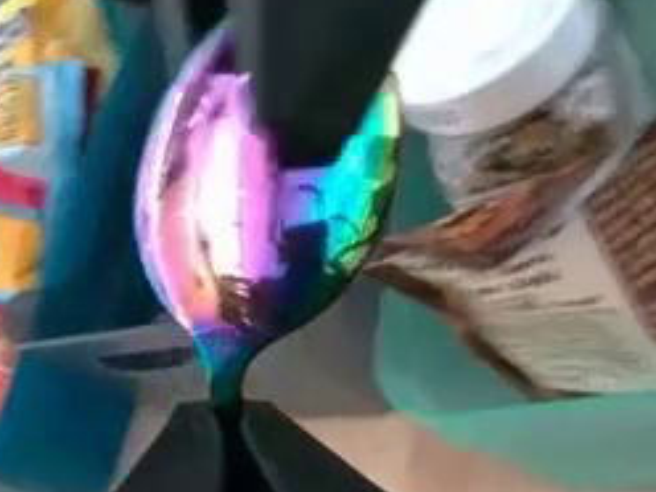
Q: The surface at (x=599, y=133): more than 5 in from the lens or not? (yes/no)
A: Yes.
Q: i need the depth for the brown pouch at (x=607, y=260)
A: The brown pouch at (x=607, y=260) sits about 6.2 in away.
Q: Seen from the camera, which is farther off, the small iridescent spoon at (x=249, y=218) or the surface at (x=30, y=443)?
A: It would be the surface at (x=30, y=443).
Q: Does the surface at (x=527, y=212) or the surface at (x=313, y=101) sit farther from the camera?
A: It would be the surface at (x=527, y=212).
Q: Taking 2 in as the threshold, is the surface at (x=202, y=48) beyond it from the camera? (yes/no)
A: Yes.
